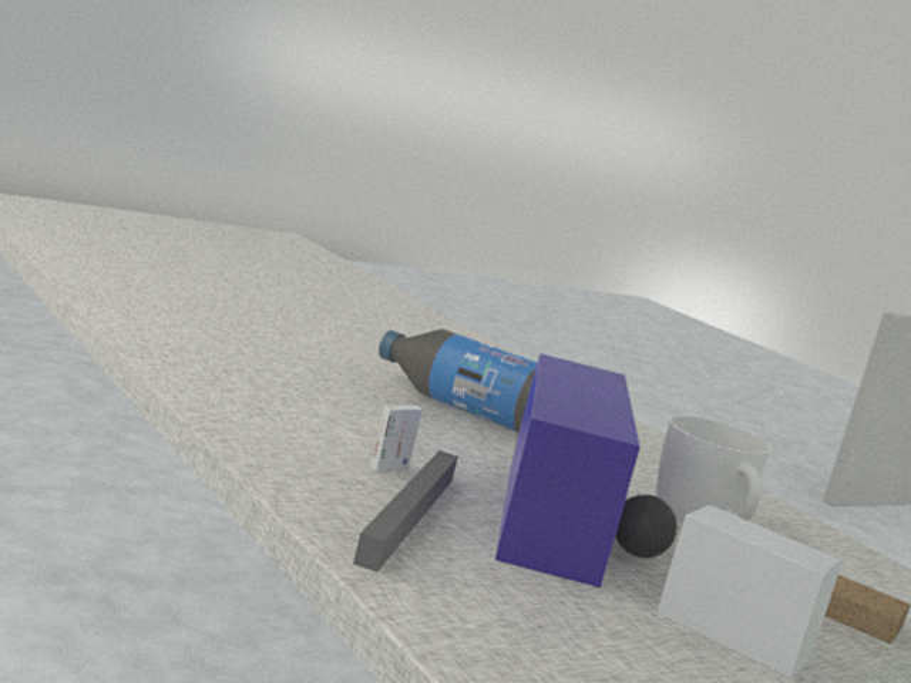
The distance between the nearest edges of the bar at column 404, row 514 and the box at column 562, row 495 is 42 millimeters.
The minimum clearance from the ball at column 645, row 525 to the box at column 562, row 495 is 6 millimeters.
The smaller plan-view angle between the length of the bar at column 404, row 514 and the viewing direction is 11 degrees.
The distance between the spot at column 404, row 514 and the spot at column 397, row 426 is 134 millimeters.
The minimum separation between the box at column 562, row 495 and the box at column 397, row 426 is 77 millimeters.
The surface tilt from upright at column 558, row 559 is 0 degrees.
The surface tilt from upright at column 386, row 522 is 89 degrees.
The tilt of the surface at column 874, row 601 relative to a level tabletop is 1 degree.
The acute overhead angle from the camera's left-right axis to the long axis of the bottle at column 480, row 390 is 30 degrees.
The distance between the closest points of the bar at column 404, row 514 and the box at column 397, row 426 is 19 millimeters.
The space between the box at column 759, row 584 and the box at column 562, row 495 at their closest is 40 millimeters.
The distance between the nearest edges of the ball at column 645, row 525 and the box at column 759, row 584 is 44 millimeters.
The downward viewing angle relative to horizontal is 12 degrees.
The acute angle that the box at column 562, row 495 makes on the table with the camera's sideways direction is 84 degrees.
